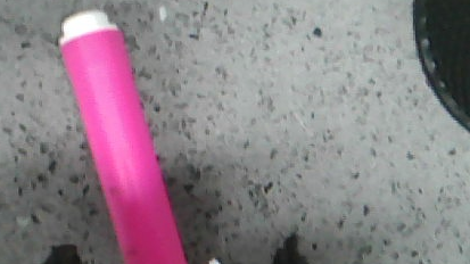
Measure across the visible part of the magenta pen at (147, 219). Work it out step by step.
Real span: about 1.5 cm
Edge pixels: (115, 229), (172, 213)
Span in pixels = sqrt((172 - 115)^2 + (229 - 213)^2) = 59 px
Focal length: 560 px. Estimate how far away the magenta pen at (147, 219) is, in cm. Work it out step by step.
Depth = focal length * real span / span in pixels = 560 * 1.5 / 59 = 14.2 cm
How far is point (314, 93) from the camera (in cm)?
16.3
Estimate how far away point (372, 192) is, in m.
0.165
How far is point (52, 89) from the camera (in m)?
0.148
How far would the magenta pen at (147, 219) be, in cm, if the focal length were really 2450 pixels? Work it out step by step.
Depth = focal length * real span / span in pixels = 2450 * 1.5 / 59 = 62.3 cm
